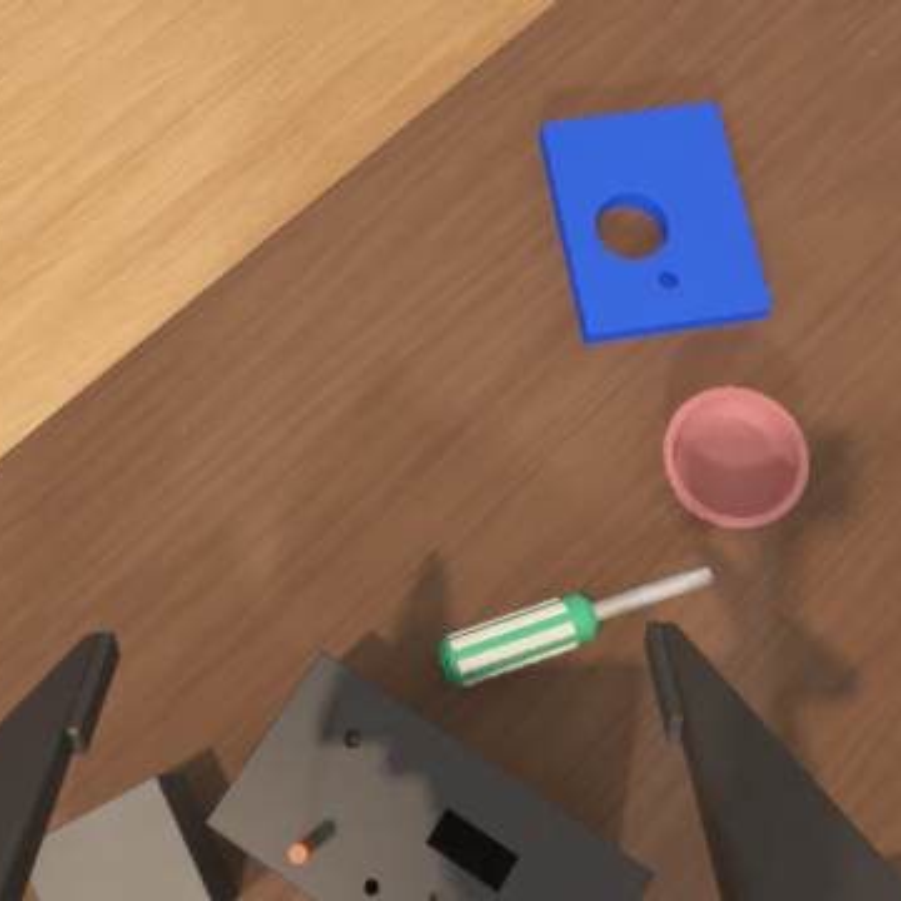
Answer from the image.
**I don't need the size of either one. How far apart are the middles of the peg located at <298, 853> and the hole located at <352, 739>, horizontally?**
0.034 meters.

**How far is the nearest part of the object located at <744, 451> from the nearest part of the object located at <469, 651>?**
0.016 meters.

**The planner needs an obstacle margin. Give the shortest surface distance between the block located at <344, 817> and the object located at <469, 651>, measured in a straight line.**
0.017 meters.

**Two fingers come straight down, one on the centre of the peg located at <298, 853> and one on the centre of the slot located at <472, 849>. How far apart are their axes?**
0.050 meters.

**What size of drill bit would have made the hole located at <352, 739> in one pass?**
0.006 meters.

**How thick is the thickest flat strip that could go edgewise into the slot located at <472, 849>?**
0.012 meters.

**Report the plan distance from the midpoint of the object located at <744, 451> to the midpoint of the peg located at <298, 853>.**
0.205 meters.

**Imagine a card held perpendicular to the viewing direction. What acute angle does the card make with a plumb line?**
73°.

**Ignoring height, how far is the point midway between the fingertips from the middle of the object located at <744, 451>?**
0.158 meters.

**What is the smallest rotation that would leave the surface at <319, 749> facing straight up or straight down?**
0°.

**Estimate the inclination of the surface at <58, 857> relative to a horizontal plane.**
0°.

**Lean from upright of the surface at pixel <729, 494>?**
90°.

